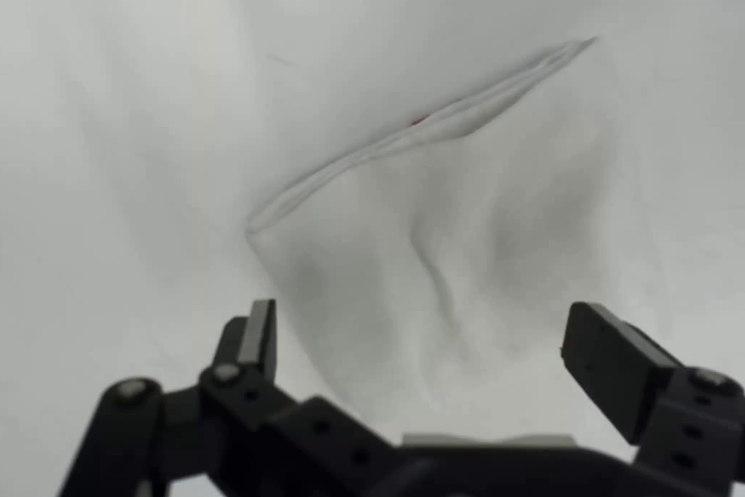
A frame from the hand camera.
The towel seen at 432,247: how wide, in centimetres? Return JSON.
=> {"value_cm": 20.1}
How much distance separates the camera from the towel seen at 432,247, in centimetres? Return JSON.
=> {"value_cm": 28.5}
